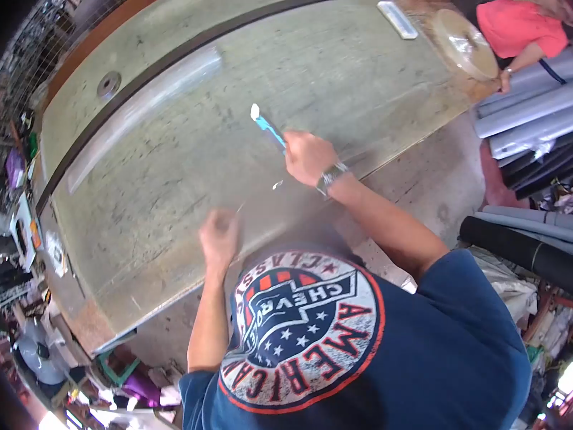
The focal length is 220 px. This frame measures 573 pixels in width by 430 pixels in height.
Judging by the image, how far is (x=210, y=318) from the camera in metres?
0.381

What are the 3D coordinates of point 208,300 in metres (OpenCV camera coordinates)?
(-0.153, 0.166, 0.387)

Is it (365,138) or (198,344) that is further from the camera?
(365,138)

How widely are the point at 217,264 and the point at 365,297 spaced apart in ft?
0.927

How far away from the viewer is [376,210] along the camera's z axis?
0.321m

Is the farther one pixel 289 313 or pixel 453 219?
pixel 453 219

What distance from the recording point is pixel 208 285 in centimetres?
39.7

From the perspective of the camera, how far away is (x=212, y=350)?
363 mm

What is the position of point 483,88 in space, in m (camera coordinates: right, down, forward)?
(0.812, -0.533, 0.515)

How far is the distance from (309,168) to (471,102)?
0.725 meters

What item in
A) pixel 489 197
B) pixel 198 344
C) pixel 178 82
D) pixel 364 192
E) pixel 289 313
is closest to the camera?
pixel 289 313

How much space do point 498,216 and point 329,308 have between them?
193.3 cm

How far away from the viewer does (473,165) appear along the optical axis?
1.326 metres

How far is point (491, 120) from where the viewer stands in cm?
121.4

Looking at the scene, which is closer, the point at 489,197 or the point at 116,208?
the point at 116,208

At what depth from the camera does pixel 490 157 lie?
4.282 ft

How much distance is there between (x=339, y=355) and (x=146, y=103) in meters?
0.668

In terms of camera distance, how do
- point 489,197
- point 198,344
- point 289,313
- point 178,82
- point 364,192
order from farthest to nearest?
point 489,197 > point 178,82 > point 198,344 > point 364,192 > point 289,313

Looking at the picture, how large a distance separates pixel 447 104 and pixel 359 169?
0.411m

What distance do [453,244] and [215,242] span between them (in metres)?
1.838

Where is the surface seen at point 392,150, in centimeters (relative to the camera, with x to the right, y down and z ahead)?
(27.4, -16.8, 51.0)

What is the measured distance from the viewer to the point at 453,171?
51.29 inches

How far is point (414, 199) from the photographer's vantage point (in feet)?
4.341
